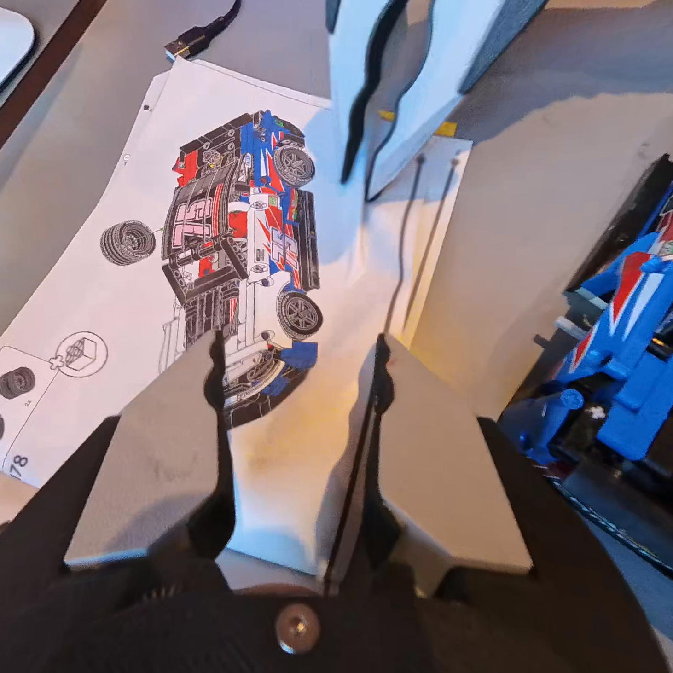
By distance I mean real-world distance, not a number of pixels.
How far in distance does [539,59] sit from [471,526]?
0.306 meters

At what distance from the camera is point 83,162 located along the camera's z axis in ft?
0.746

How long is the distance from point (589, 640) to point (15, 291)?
0.269 m

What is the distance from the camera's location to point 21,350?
16.8 centimetres

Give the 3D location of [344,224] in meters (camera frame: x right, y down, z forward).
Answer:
(0.002, -0.061, 0.214)

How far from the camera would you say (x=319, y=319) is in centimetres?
18.8

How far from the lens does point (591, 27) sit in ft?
0.910

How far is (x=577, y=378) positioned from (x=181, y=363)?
147mm

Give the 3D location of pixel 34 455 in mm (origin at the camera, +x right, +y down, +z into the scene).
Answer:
(-137, 54, 150)

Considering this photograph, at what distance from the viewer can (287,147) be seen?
233 mm

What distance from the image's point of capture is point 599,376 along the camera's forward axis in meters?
0.159

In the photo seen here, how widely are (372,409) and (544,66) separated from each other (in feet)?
0.811

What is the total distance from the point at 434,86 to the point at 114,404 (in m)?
0.200

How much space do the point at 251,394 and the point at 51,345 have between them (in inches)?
4.11

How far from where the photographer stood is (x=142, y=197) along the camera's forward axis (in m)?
0.214

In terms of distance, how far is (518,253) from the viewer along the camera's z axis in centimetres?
21.7

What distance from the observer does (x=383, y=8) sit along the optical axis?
0.553 ft

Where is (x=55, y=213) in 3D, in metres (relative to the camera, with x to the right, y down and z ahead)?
(-0.170, -0.073, 0.214)
